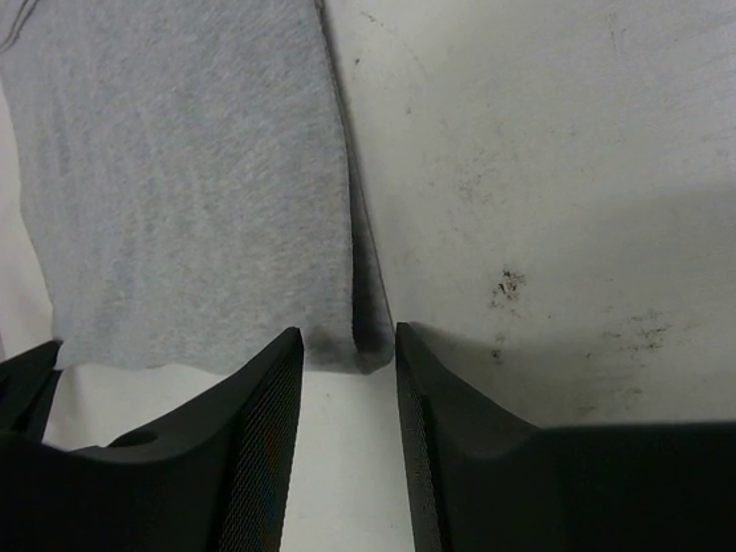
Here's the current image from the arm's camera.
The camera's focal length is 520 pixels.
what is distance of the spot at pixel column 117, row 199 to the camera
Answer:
28.7 cm.
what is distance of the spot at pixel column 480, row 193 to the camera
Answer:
12.6 cm.
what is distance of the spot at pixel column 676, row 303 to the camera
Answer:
10.0 cm.
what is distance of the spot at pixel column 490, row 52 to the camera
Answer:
11.7 cm.
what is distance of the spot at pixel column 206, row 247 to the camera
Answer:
22.2 cm.
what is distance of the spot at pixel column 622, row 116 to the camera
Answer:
10.0 cm.
